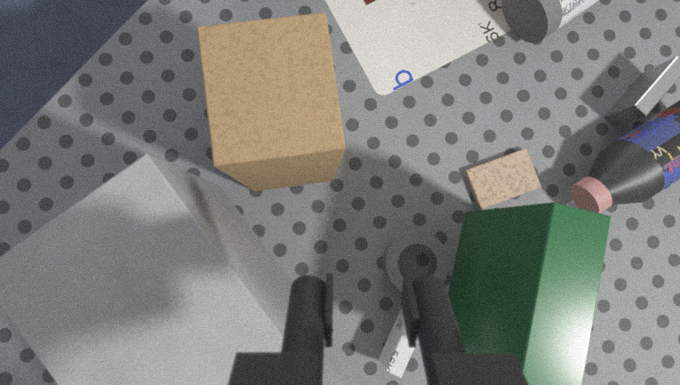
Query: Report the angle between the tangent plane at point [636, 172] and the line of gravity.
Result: about 62 deg
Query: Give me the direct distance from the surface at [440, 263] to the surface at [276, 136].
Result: about 19.8 centimeters
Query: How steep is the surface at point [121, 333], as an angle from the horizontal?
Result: about 0 deg
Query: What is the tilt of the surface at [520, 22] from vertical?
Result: about 0 deg
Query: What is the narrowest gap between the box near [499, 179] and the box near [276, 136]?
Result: about 11.3 centimeters
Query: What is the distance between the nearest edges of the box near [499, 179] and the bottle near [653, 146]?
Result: about 2.2 centimeters
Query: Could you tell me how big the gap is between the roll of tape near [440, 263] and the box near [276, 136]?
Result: about 7.1 centimeters
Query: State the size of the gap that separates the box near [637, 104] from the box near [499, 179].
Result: about 8.0 centimeters
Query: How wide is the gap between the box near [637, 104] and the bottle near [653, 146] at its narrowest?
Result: about 0.7 centimeters
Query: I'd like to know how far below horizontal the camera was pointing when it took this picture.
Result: about 84 deg
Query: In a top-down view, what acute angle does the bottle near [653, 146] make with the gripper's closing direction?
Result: about 32 deg
